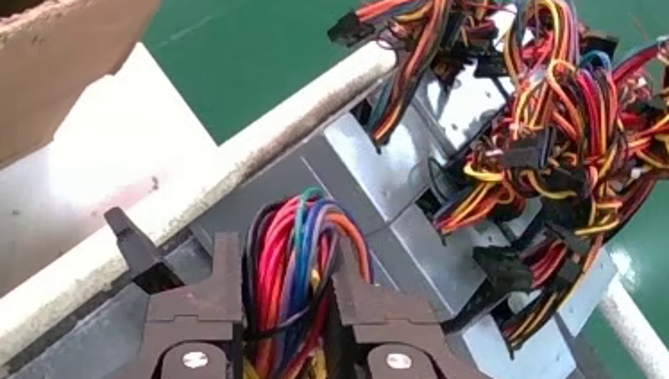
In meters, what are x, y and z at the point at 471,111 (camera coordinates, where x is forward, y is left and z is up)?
(0.470, -0.077, 0.044)

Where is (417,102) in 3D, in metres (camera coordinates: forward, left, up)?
(0.461, -0.046, 0.049)

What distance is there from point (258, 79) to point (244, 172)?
1.293 m

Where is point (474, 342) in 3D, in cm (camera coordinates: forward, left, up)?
(43.0, -7.5, -8.3)

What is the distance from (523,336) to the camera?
0.447 meters

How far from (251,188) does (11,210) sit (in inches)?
10.57

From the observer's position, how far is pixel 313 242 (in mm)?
147

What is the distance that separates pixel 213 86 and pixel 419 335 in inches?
62.75

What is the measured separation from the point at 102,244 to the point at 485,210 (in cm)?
20.9

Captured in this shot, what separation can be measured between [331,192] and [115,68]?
0.759 ft

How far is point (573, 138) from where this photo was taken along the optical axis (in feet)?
1.384

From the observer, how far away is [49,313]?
377 millimetres

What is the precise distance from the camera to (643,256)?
2359mm

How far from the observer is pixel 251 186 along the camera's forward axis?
46.8 centimetres

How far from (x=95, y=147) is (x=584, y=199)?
1.467 ft

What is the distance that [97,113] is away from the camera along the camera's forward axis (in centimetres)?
71.9

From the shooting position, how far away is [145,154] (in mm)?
730

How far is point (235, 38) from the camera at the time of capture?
175.2 cm
